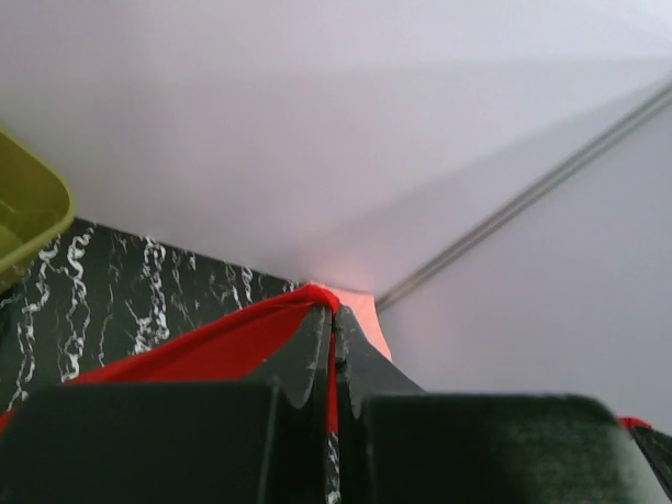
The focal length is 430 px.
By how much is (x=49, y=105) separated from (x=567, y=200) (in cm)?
98.3

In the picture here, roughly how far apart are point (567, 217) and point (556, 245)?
6.5 centimetres

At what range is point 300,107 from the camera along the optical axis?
27.24 inches

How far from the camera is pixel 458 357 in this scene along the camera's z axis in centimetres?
102.5

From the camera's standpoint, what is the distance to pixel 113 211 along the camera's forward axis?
2.547 ft

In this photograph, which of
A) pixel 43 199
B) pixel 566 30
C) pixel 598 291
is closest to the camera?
pixel 43 199

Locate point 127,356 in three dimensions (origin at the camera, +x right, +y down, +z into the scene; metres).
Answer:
(-0.330, 0.166, 0.677)

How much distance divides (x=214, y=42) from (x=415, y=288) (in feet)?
2.629

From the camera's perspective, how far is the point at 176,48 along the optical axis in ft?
1.897

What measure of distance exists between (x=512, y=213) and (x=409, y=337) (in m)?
0.413

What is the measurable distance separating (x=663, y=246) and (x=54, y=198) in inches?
40.35

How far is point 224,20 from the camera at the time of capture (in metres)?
0.563

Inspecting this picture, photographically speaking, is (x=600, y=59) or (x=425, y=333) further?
(x=425, y=333)

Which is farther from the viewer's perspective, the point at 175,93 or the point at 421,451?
the point at 175,93

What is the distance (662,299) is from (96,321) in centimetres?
98.4

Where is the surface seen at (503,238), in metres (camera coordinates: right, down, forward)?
(0.405, -0.032, 1.029)

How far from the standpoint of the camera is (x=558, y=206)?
0.953m

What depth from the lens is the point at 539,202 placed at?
98.7 cm

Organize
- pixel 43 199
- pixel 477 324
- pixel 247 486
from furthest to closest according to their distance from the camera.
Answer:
pixel 477 324, pixel 43 199, pixel 247 486

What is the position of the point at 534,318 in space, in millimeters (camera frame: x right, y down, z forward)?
(432, 146, 923)

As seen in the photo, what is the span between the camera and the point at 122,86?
23.64 inches

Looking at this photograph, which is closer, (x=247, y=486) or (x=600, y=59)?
(x=247, y=486)

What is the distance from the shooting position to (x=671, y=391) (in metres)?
0.725
